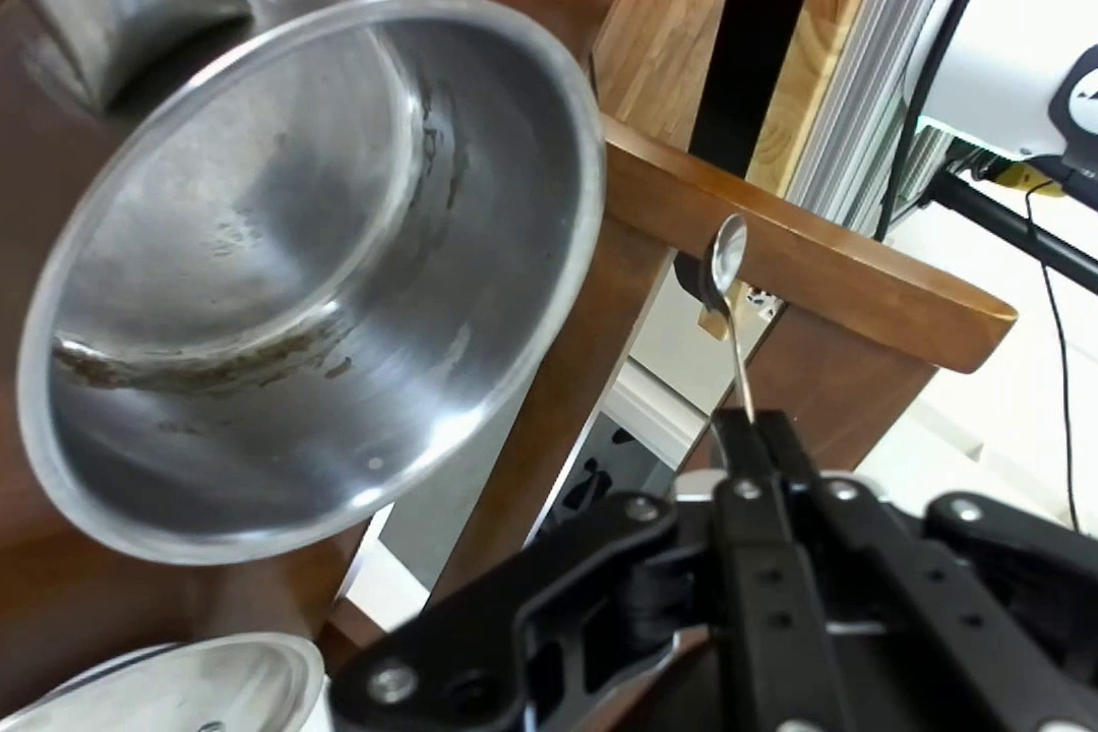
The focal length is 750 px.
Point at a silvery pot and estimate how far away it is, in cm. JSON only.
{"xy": [491, 315], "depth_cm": 25.4}
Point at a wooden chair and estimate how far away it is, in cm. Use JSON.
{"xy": [805, 263], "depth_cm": 32.3}
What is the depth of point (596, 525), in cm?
11.6
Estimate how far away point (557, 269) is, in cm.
24.1
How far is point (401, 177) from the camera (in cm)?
25.5
